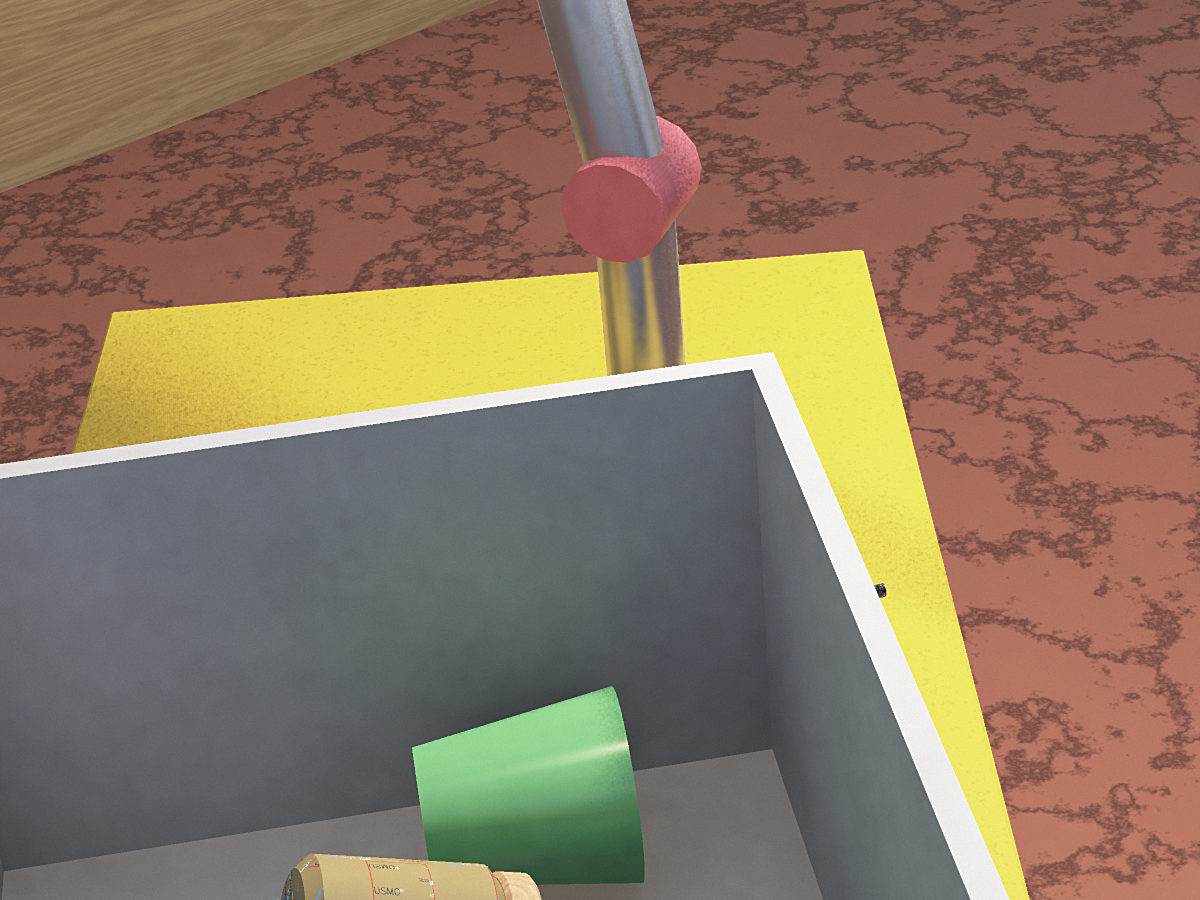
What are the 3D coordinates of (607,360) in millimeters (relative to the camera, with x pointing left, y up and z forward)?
(-4, 49, 1380)

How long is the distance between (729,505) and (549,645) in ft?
0.360

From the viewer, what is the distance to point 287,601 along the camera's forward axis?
3.758 ft

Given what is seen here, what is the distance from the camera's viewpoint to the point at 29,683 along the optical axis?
1148 mm

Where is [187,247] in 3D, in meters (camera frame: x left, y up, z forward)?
(0.554, 0.272, 3.371)

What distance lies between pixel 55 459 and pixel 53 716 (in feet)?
0.438

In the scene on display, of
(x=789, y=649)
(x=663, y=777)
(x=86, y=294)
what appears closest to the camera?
(x=789, y=649)

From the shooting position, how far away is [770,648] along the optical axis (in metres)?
1.189

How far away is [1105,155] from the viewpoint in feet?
11.118

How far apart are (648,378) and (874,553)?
0.981ft

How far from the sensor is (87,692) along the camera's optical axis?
1.155m

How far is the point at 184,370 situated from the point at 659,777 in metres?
0.528

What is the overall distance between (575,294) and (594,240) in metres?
0.333

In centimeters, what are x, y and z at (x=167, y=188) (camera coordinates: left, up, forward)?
(60.9, 36.8, 353.2)

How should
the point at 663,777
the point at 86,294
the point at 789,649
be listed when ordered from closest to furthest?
the point at 789,649 < the point at 663,777 < the point at 86,294

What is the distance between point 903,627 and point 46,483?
18.26 inches

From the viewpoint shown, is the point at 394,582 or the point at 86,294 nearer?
the point at 394,582

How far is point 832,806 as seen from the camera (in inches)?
42.30

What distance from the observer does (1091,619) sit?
8.244 ft

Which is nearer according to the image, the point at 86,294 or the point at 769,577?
the point at 769,577

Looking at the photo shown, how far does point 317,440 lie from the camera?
1104 mm

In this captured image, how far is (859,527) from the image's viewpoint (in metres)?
1.396
